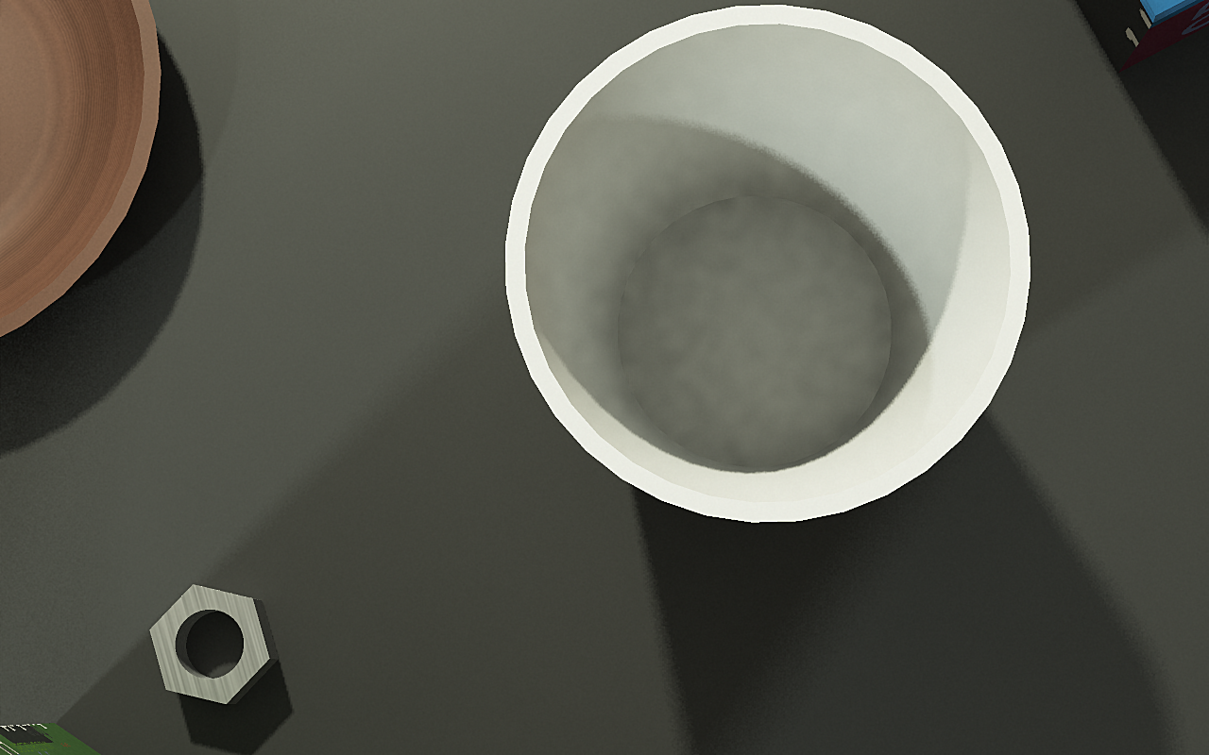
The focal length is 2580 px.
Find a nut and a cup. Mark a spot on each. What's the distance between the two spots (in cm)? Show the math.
Nut: at (176, 640), depth ~ 46.1 cm
Cup: at (767, 263), depth ~ 47.1 cm
Difference in the image plane ~ 12.6 cm
Depth difference = 47.1 - 46.1 = 1.0 cm
Distance = sqrt(difference in the image plane**2 + depth difference**2) = sqrt(12.6**2 + 1.0**2) = 12.6 cm
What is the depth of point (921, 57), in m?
0.40
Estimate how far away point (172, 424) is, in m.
0.47
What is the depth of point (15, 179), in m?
0.48
